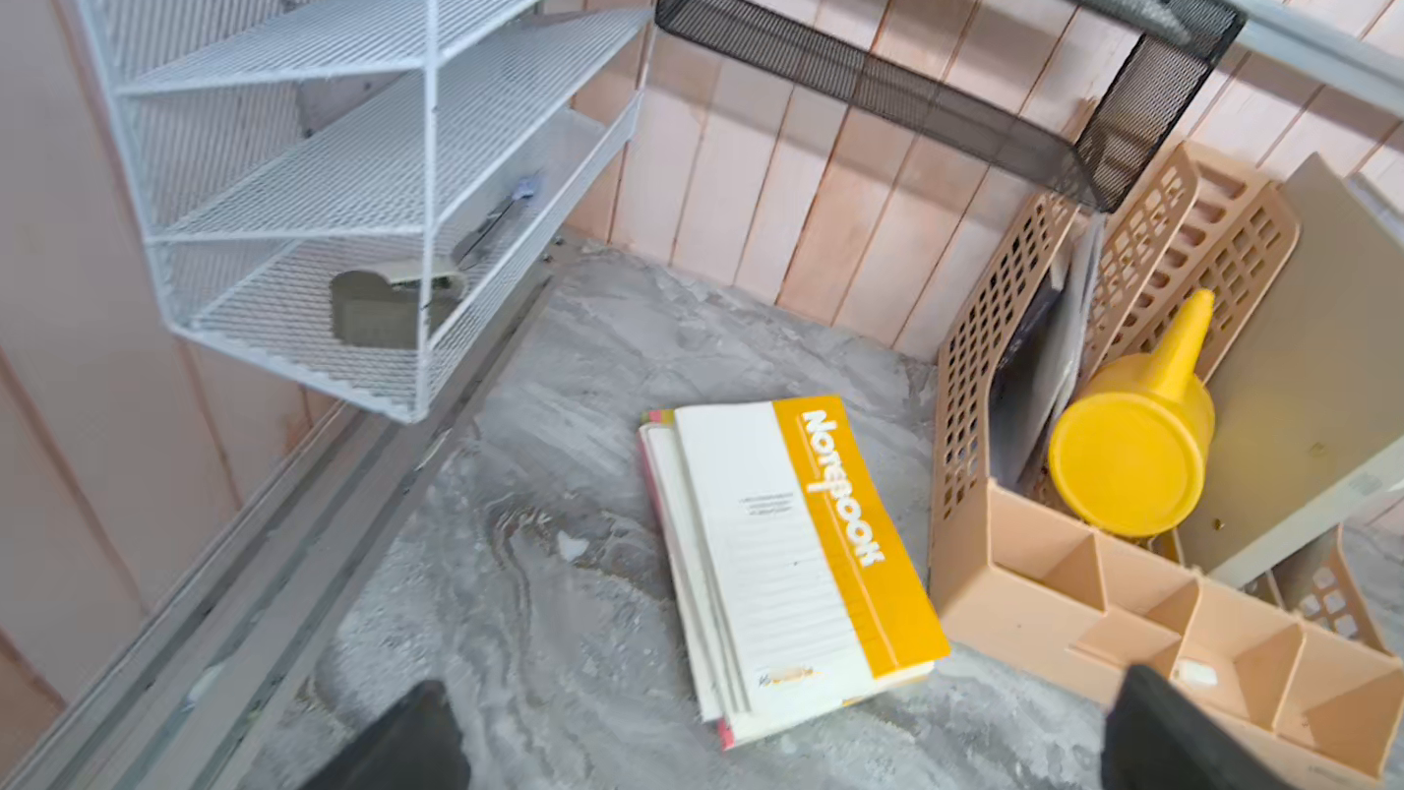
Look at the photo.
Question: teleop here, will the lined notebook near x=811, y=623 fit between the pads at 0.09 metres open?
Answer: no

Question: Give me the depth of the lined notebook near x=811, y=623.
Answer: ~40.3 centimetres

